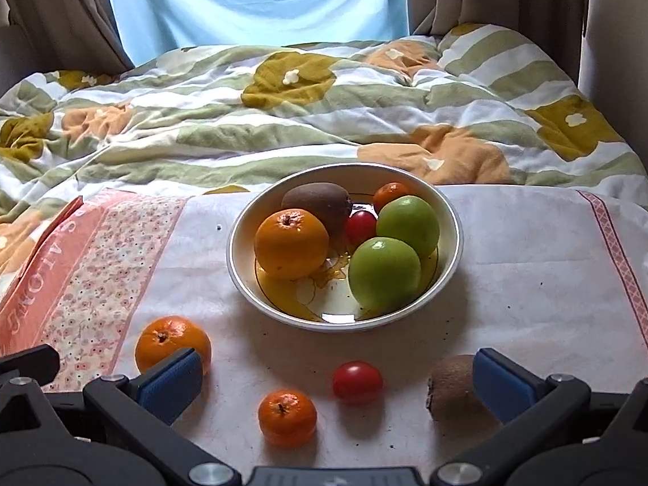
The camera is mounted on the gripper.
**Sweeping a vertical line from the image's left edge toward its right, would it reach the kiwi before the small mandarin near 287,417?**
No.

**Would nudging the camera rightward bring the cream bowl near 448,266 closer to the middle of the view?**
Yes.

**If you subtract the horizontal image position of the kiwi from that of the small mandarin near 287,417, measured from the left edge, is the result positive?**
No.

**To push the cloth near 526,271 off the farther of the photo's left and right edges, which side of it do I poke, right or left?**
Right.

